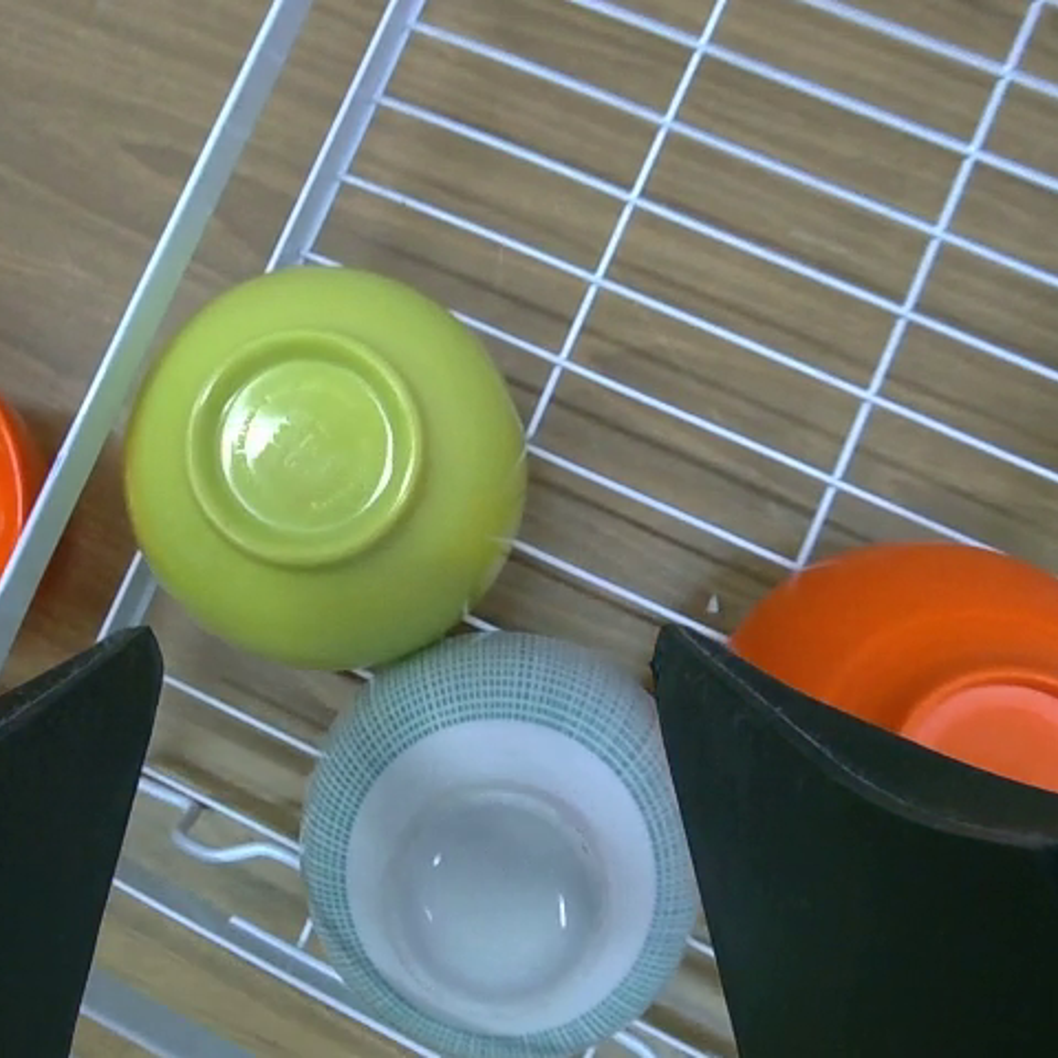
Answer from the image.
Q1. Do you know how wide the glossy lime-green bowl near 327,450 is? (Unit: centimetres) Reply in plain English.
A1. About 9.7 cm.

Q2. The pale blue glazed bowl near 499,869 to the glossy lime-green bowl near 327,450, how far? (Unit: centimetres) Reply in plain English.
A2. Close to 9.9 cm.

